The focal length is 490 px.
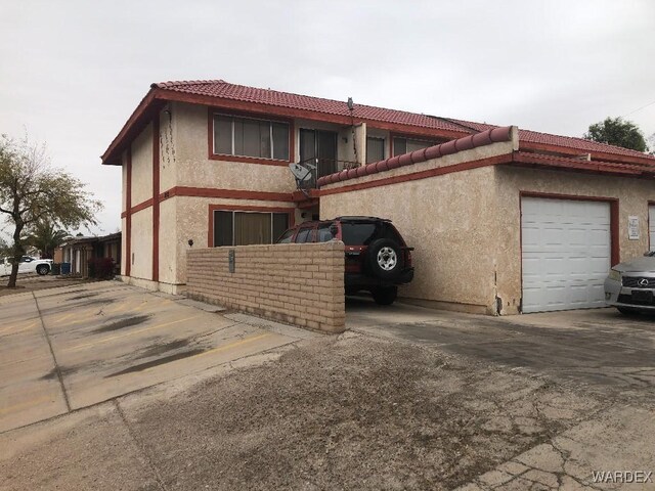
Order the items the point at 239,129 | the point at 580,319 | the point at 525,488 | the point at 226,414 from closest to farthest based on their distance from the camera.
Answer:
the point at 525,488
the point at 226,414
the point at 580,319
the point at 239,129

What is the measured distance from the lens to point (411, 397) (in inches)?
173

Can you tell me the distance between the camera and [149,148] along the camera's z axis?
710 inches

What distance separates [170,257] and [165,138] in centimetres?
393

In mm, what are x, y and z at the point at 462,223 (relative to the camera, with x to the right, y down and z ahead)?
(2716, -444, 9883)

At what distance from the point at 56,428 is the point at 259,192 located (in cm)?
1162

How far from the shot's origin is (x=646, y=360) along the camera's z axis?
5391 mm

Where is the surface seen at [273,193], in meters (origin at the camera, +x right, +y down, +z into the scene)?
(-1.79, -1.72, 16.30)

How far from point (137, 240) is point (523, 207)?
1575 centimetres

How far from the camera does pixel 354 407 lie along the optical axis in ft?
14.1

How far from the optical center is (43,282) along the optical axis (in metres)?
29.6

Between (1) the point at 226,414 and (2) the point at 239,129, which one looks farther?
(2) the point at 239,129

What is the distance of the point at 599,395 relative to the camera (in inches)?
162

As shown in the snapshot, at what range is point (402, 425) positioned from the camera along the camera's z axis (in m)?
3.87

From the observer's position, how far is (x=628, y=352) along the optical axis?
587 cm

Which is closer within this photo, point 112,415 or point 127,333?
point 112,415

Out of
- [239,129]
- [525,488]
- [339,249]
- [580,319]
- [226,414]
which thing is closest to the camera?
[525,488]

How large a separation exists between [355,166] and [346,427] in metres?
13.8

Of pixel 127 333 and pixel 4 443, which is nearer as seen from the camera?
pixel 4 443

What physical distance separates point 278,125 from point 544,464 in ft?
48.5

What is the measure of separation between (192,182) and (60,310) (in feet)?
17.2

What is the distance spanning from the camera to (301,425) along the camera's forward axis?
411 cm

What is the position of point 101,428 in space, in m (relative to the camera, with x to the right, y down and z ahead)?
(-2.21, 1.79, 4.80)
